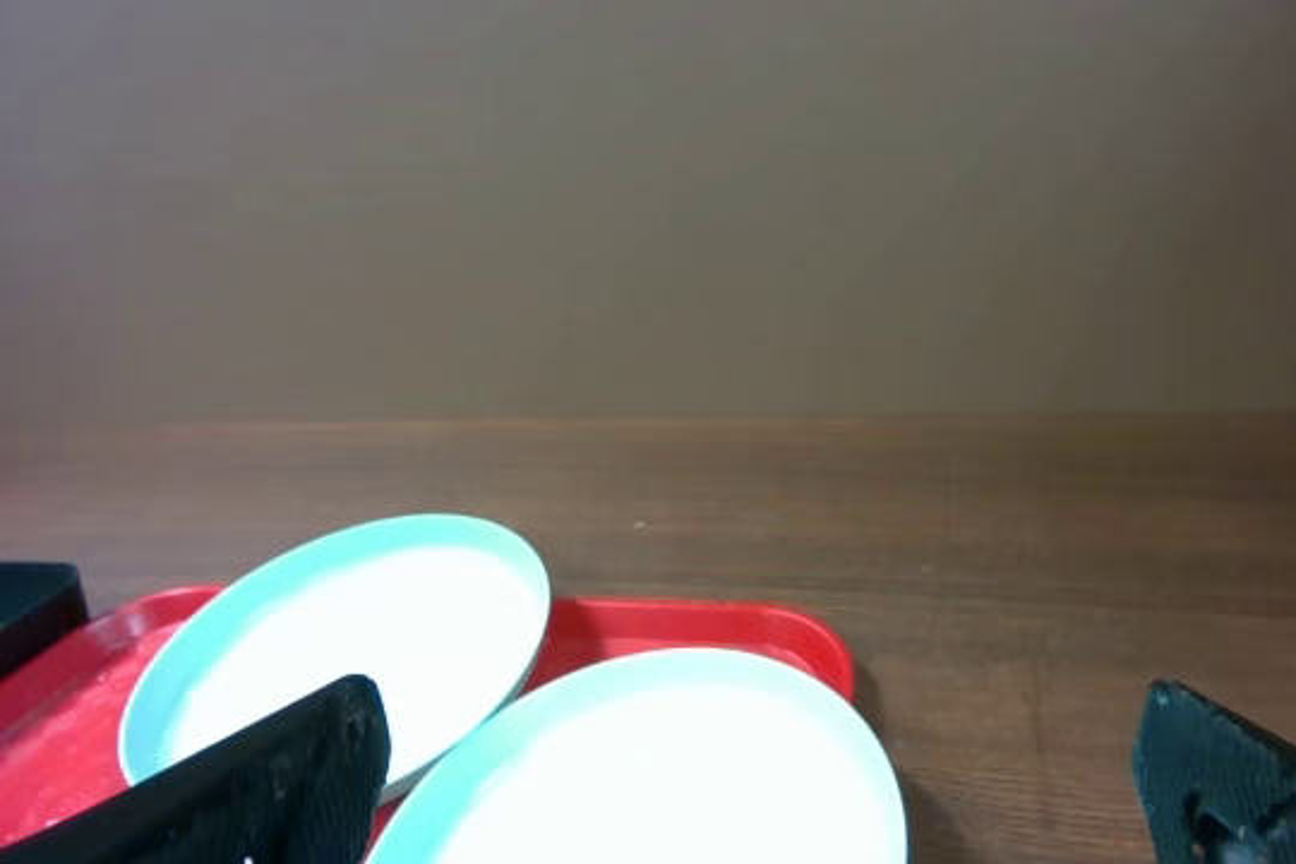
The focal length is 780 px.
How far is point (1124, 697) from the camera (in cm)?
33.8
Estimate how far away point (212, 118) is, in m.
0.596
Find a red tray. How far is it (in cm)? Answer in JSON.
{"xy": [66, 692], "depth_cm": 38.2}
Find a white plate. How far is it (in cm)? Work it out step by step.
Pixel: (685, 757)
Edge pixels: (450, 756), (884, 756)
Size in the image = 884 - 450 = 434 px
Physical size ~ 16.7 cm
Distance from the camera = focal length * physical size / size in the image = 780 * 16.7 / 434 = 30.0 cm
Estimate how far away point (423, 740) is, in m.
0.331
